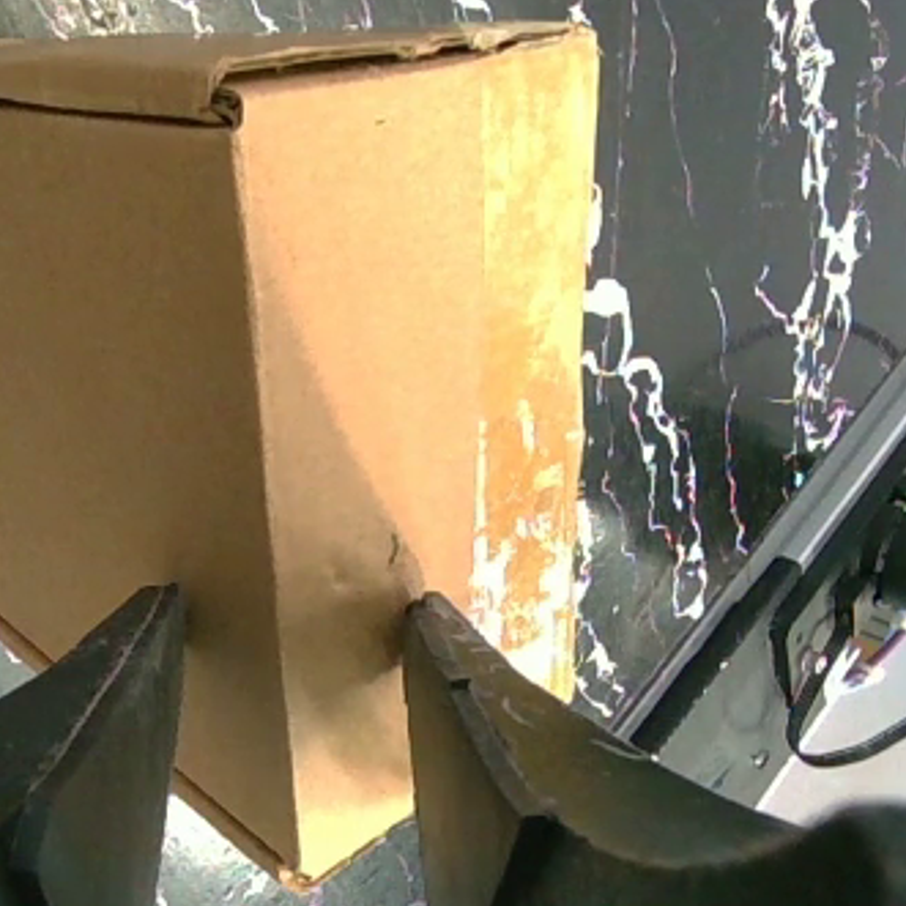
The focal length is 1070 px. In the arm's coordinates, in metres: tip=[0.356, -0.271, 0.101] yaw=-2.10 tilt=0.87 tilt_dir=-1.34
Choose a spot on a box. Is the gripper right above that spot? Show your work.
Box: pixel (253, 286)
Going straight down, the gripper lands at: (288, 613)
Offset right in the picture ≈ -0.017 m
Offset up in the picture ≈ 0.048 m
Picture right, in the arm's axes = (cos(yaw), sin(yaw)) = (cos(-2.10), sin(-2.10)) = (-0.505, -0.863)
Picture up, in the arm's axes = (-sin(yaw), cos(yaw)) = (0.863, -0.505)
Move = offset right · picture right + offset up · picture up = -0.017 · (-0.505, -0.863) + 0.048 · (0.863, -0.505) = (0.050, -0.010) m
Goal = tip + move = (0.356, -0.271) + (0.050, -0.010) = (0.406, -0.281) m
Length of the move = √(0.050² + (-0.010)²) = 0.051 m
Lined up (within 0.02 m)? 0.051 ≥ 0.02, so no
